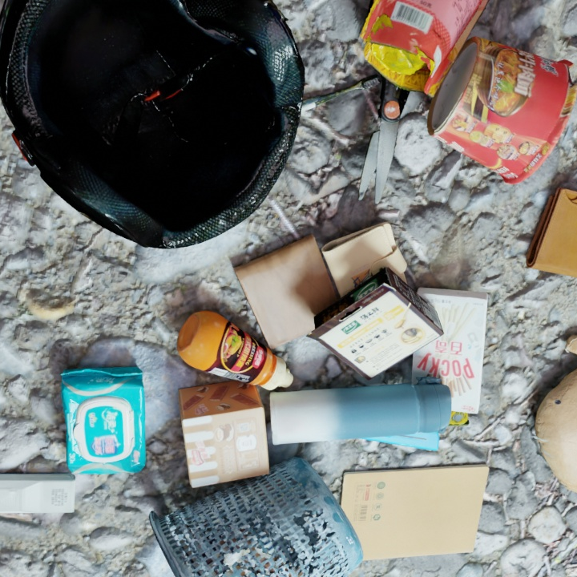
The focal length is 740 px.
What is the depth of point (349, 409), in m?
0.86
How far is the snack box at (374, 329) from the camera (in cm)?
85.2
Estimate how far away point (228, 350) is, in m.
0.83
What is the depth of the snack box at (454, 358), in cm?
91.0
